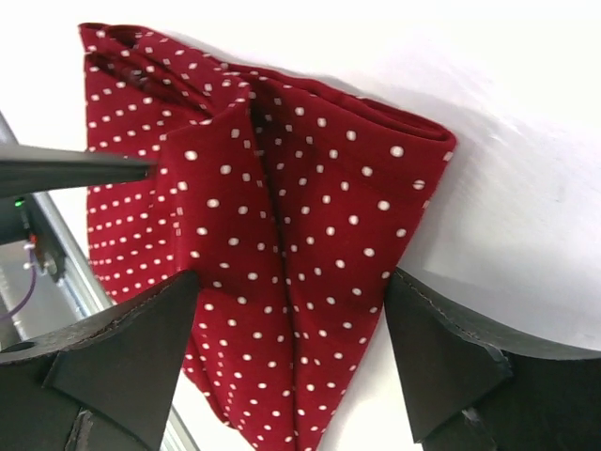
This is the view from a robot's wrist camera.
range to the folded cloth at (282,234):
152 mm
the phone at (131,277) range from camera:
no phone visible
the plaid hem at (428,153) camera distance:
not found
